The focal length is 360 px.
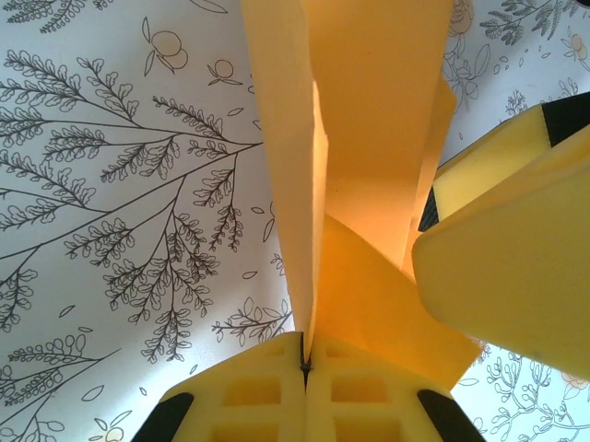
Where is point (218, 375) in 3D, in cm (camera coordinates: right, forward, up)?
(-1.6, 7.0, -3.0)

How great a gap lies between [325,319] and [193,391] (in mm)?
44

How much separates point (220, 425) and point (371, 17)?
0.151 m

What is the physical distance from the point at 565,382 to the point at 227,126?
0.238m

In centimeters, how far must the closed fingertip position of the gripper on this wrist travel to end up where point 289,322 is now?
4.6

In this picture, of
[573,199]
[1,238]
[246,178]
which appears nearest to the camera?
[573,199]

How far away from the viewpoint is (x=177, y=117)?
0.123 m

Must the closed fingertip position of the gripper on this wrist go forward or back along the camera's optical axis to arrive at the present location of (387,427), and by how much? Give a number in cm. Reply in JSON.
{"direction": "back", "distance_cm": 3.7}

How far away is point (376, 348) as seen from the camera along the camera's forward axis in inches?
3.71

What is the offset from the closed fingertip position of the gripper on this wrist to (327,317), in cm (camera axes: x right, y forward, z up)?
(0.6, 0.5, 0.8)

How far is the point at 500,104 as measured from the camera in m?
0.191

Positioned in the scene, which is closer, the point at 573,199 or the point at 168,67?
the point at 573,199

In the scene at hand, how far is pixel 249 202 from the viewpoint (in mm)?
133

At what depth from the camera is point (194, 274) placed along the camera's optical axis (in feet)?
0.409

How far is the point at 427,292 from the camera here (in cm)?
6.2

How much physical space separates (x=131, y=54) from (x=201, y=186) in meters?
0.049

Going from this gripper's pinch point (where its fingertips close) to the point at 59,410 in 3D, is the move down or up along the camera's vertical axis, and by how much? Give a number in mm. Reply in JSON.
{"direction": "down", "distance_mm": 23}

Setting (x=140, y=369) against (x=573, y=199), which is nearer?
(x=573, y=199)

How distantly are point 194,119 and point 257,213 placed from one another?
0.040 m

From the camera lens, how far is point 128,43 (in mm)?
117

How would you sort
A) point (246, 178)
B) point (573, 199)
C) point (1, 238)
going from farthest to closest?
point (246, 178) > point (1, 238) > point (573, 199)

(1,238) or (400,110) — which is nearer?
(1,238)

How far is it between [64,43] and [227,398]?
4.51 inches

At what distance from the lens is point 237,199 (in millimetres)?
131

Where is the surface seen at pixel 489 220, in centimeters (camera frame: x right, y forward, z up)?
(2.7, 5.1, 0.0)

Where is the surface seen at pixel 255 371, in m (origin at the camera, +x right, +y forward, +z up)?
(-0.008, 0.070, -0.029)

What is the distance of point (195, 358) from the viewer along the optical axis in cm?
12.4
